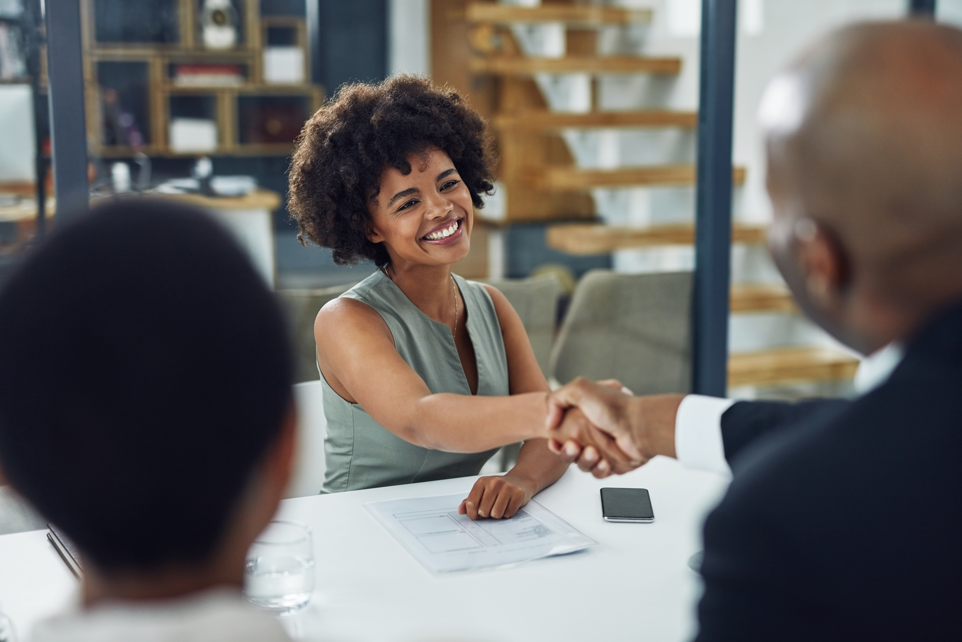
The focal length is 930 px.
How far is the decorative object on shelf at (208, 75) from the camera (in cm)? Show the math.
Edges: (173, 77), (244, 77)
True span ≈ 21.9 cm
Apparent span = 244 − 173 = 71 px
Distance = focal length × true span / apparent span = 930 × 21.9 / 71 = 286.9 cm
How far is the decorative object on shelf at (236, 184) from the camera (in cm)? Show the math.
Edges: (209, 185), (257, 185)
True span ≈ 14.6 cm
Apparent span = 257 − 209 = 48 px
Distance = focal length × true span / apparent span = 930 × 14.6 / 48 = 282.9 cm
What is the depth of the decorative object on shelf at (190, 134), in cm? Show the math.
Edges: (169, 134), (217, 134)
True span ≈ 14.6 cm
Apparent span = 217 − 169 = 48 px
Distance = focal length × true span / apparent span = 930 × 14.6 / 48 = 282.9 cm
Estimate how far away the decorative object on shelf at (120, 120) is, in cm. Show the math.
Edges: (114, 88), (114, 145)
True span ≈ 16.3 cm
Apparent span = 145 − 88 = 57 px
Distance = focal length × true span / apparent span = 930 × 16.3 / 57 = 265.9 cm
